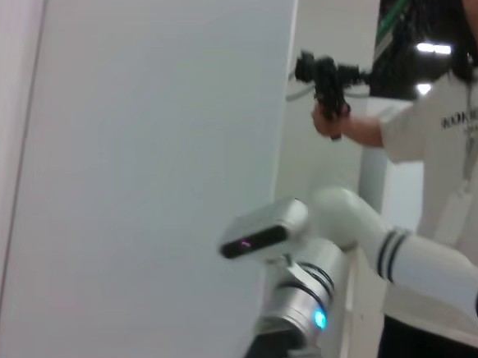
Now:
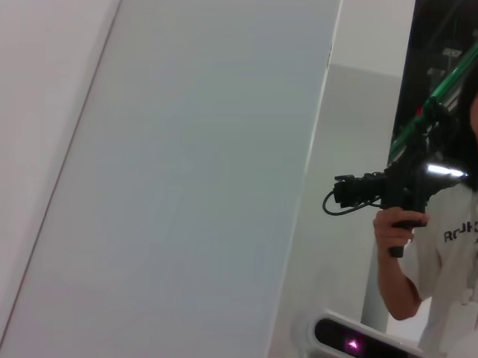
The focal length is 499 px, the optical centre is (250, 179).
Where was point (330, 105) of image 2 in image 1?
out of view
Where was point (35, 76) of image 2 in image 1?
out of view
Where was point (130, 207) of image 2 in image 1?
[108, 138]
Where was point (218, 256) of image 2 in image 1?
[206, 179]
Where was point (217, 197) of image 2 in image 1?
[197, 119]
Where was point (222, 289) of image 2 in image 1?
[214, 211]
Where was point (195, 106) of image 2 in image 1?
[163, 21]
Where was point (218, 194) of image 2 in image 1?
[199, 115]
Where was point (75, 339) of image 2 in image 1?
[74, 272]
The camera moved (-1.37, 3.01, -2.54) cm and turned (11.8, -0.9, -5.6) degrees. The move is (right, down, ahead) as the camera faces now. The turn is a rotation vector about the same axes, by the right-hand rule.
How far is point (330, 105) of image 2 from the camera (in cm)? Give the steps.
Same point in image 1: out of view, so can't triangulate
Estimated depth: about 192.2 cm
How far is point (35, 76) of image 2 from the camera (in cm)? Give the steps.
Same point in image 1: out of view, so can't triangulate
Estimated depth: about 67.4 cm
